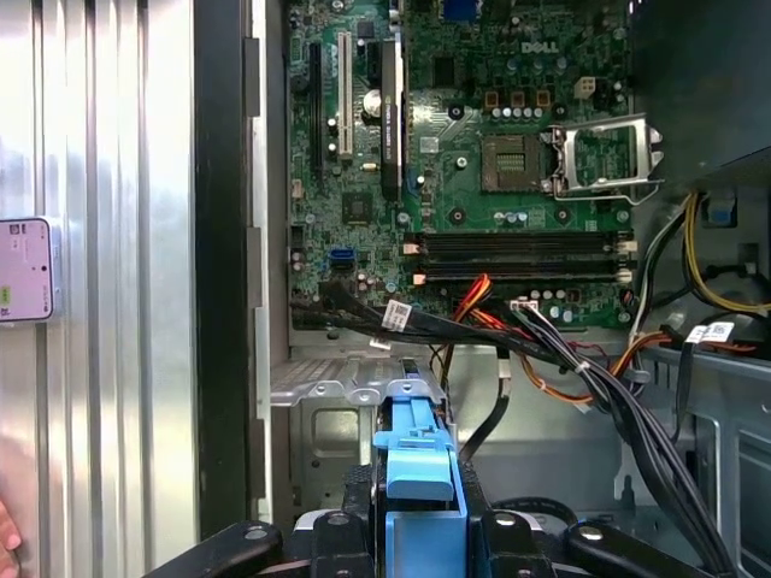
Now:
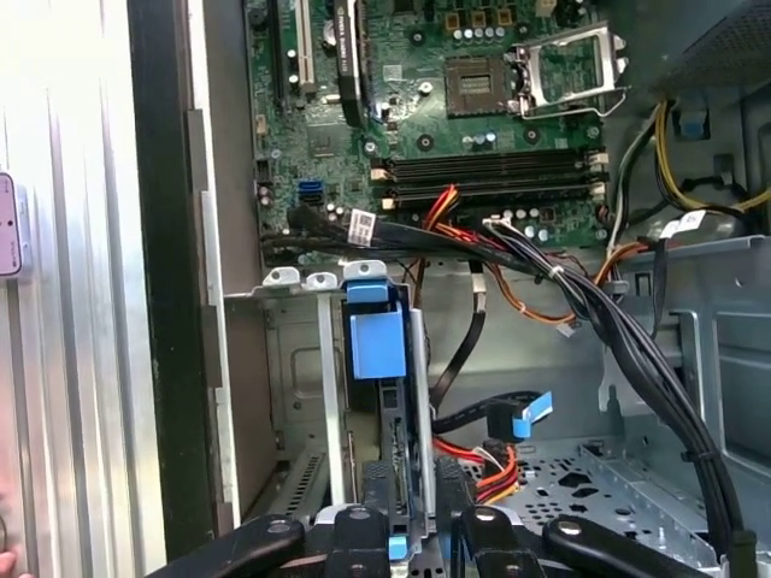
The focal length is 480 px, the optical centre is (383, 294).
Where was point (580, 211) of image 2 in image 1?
[604, 292]
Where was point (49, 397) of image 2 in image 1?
[72, 439]
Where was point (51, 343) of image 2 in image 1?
[76, 387]
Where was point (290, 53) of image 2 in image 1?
[331, 122]
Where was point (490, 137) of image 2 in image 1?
[522, 216]
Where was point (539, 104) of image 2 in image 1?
[571, 186]
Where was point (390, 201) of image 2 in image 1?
[422, 277]
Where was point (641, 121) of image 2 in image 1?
[671, 206]
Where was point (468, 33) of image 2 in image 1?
[506, 111]
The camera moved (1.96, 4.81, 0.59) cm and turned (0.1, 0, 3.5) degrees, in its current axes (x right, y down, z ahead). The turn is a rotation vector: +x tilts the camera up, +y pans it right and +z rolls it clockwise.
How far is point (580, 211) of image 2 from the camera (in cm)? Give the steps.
Same point in image 1: (604, 292)
Lens distortion: small
Corrected for the turn = (604, 292) rotated by (-0.1, 0, -3.5) degrees = (603, 279)
Disparity in y = 279 − 211 = 68 px
Pixels from centre = 279 − 294 = -15 px
Depth = (focal length × move down − pixels from centre × move ahead) / disparity = (480 × 4.81 − (-15) × 0.59) / 68 = (2308.8 − (-8.85)) / 68 = 2317.65 / 68 = 34.1 cm
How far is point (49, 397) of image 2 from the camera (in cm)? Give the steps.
Same point in image 1: (72, 439)
Lens distortion: small
Corrected for the turn = (72, 439) rotated by (-0.1, 0, -3.5) degrees = (81, 459)
Disparity in y = 459 − 397 = 62 px
Pixels from centre = 459 − 294 = 165 px
Depth = (focal length × move down − pixels from centre × move ahead) / disparity = (480 × 4.81 − 165 × 0.59) / 62 = (2308.8 − 97.35) / 62 = 2211.45 / 62 = 35.7 cm
